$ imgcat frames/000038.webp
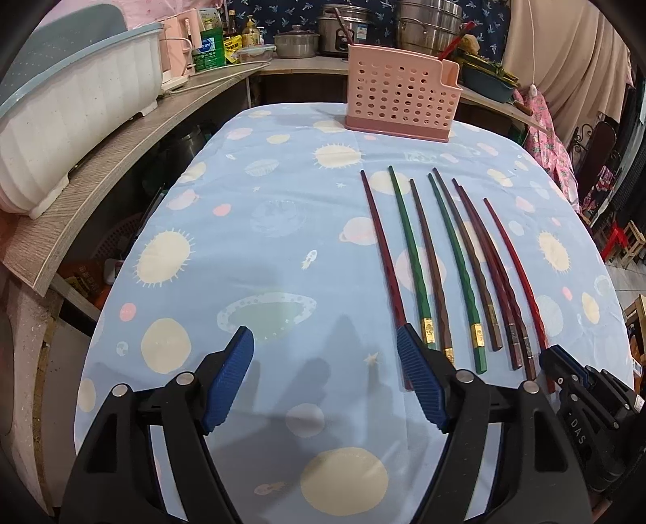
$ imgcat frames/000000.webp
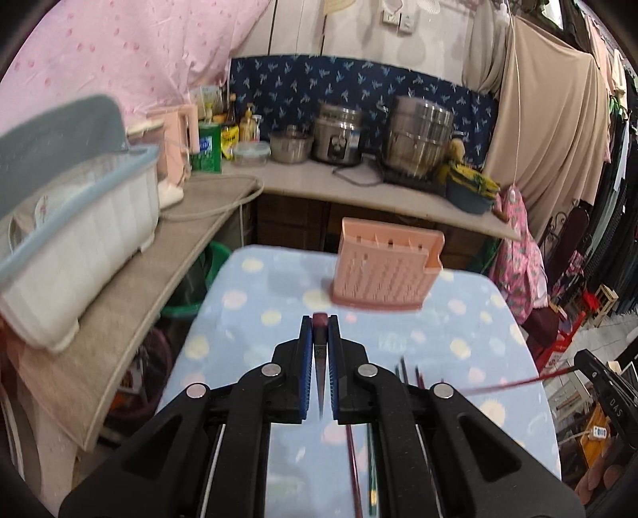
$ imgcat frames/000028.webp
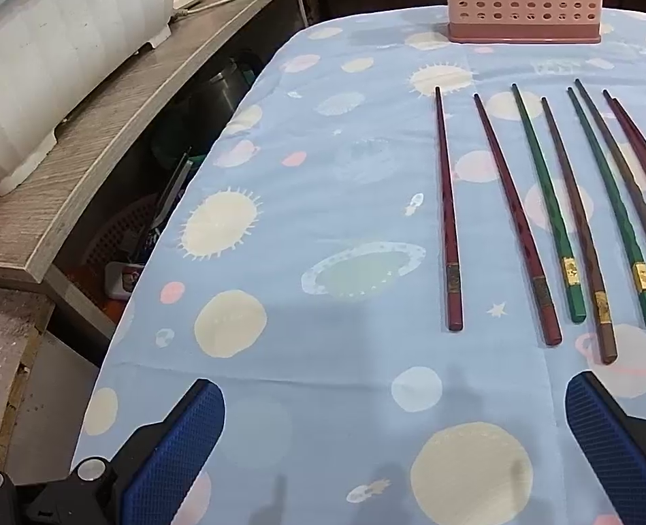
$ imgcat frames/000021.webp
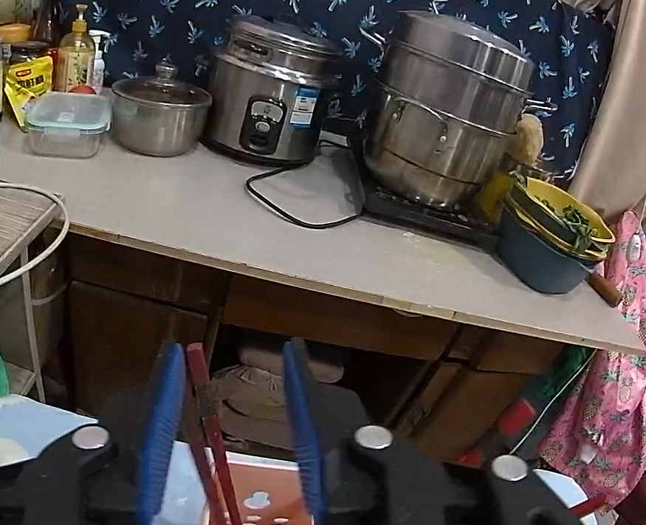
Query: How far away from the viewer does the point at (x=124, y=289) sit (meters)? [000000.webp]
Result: Roughly 0.314 meters.
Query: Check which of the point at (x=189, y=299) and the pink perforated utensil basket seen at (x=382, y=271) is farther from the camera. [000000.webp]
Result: The point at (x=189, y=299).
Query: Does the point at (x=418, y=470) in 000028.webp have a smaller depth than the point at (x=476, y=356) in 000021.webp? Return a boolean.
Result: True
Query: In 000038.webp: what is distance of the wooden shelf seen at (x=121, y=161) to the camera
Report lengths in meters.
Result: Roughly 0.212 meters.
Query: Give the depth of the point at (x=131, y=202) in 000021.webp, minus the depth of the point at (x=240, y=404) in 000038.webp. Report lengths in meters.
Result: 0.475 meters.
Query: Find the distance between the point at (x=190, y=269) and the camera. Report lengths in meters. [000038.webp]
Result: Roughly 0.200 meters.
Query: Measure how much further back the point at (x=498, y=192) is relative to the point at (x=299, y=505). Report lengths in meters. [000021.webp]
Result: Roughly 0.619 meters.
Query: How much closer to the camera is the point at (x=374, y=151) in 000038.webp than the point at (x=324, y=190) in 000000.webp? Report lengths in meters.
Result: 0.461 meters.
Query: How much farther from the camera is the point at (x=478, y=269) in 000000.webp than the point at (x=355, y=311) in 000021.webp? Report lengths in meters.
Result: 0.268 meters.
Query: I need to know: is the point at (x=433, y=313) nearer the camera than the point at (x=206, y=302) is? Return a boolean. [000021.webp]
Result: True
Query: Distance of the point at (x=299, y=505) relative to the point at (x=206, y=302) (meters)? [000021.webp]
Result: Roughly 0.534 meters.
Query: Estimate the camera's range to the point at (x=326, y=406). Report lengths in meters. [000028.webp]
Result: Roughly 0.203 meters.
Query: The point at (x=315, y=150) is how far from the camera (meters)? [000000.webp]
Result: Roughly 0.991 meters.
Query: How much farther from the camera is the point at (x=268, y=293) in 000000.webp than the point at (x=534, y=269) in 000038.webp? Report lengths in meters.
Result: 0.249 meters.
